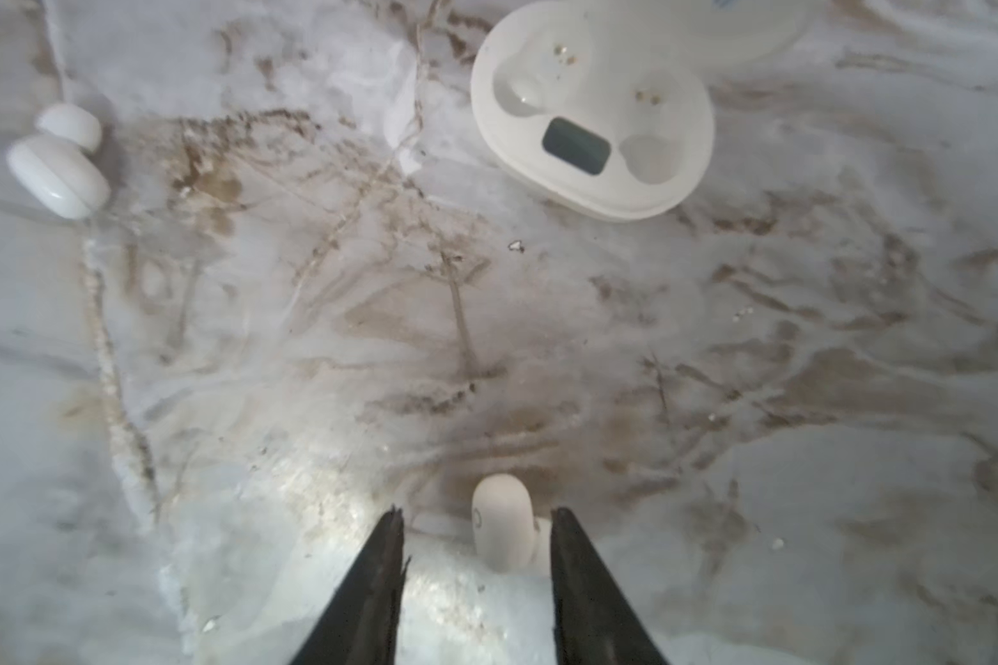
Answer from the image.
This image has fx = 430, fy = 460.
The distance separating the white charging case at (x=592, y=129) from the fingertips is 90 millimetres.
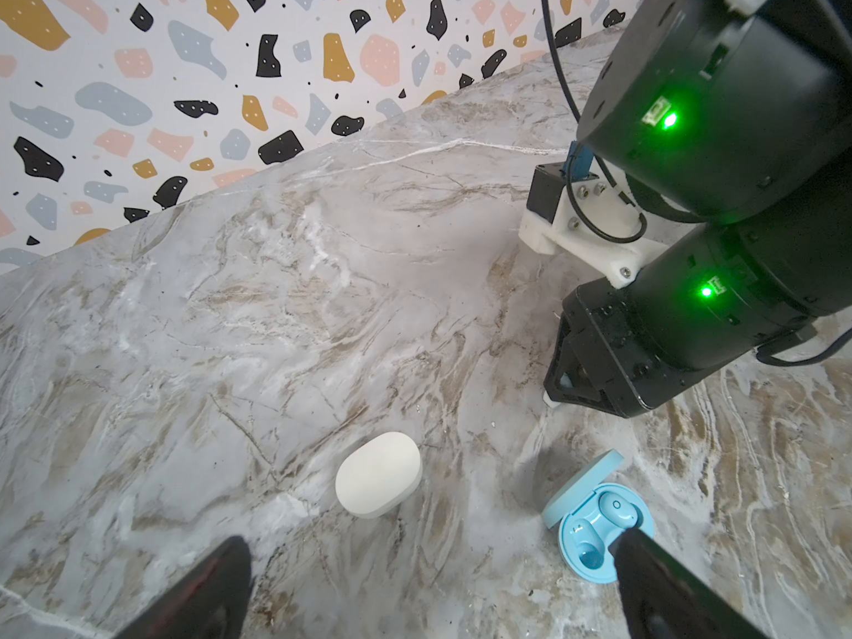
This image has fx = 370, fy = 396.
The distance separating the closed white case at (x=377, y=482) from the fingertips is 153 millimetres.
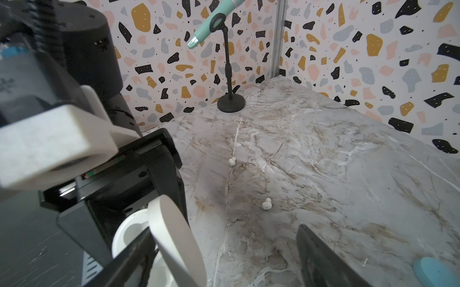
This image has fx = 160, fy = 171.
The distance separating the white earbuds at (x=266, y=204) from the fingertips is 286 millimetres.
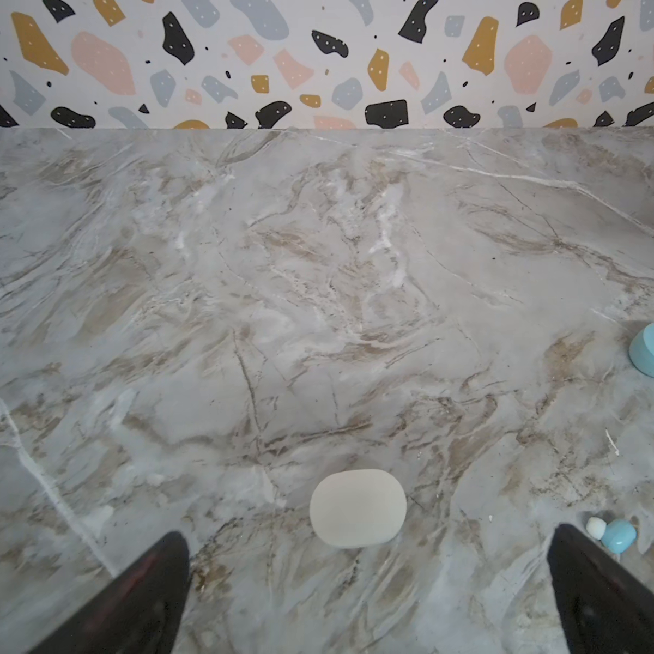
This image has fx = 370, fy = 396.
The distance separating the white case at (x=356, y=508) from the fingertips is 133 millimetres.
